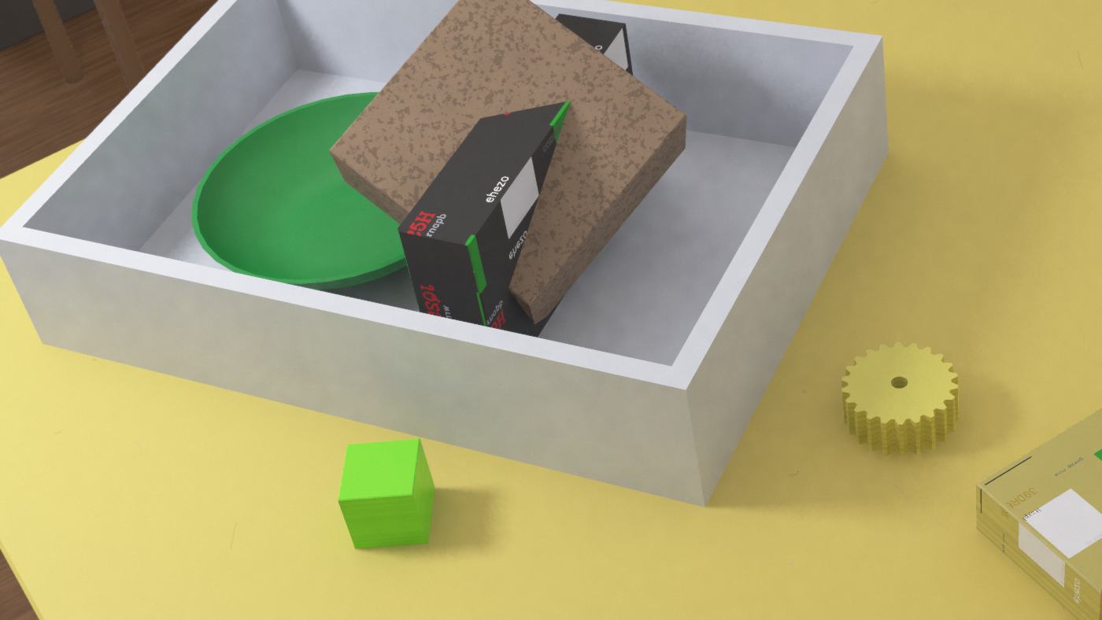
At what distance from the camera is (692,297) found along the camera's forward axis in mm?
934

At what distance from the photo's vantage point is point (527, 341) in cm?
82.4

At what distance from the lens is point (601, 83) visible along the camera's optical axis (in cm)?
90.9

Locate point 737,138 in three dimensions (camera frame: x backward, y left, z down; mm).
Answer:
(-1022, -101, -93)

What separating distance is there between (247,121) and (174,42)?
178.2cm

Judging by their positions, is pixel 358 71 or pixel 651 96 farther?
pixel 358 71

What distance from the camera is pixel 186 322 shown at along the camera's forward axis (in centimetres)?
91.9

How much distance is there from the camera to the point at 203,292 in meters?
0.90

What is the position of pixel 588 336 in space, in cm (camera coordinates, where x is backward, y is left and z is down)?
(-92.6, -1.8, 1.3)

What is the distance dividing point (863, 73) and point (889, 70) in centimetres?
12.6

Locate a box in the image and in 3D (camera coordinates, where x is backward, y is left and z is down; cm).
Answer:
[507, 77], at (-91.2, 2.1, -11.3)

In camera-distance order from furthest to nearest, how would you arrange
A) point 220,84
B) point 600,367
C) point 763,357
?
point 220,84
point 763,357
point 600,367

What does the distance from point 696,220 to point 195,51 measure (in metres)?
0.30

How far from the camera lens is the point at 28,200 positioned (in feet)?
3.16

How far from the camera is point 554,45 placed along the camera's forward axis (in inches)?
36.03

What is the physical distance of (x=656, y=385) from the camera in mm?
793

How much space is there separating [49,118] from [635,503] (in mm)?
2060

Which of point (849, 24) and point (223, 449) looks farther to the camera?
point (849, 24)
